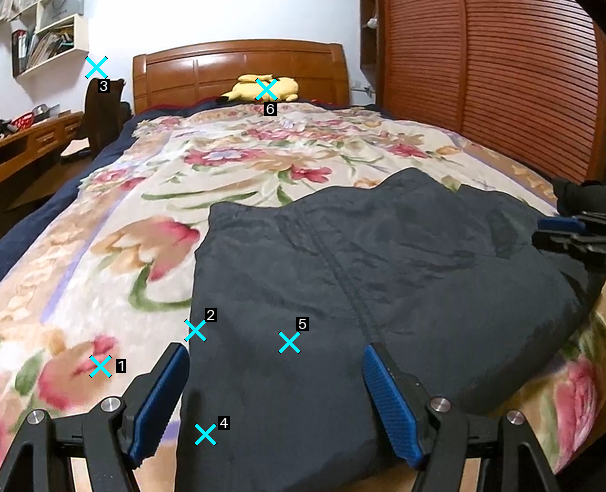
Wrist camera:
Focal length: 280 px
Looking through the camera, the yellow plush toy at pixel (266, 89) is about 1445 millimetres away.
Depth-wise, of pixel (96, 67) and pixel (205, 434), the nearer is pixel (205, 434).
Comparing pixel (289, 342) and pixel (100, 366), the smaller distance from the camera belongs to pixel (289, 342).
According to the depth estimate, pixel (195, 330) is 132 millimetres from the camera.
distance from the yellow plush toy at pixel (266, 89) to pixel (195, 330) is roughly 1621 millimetres
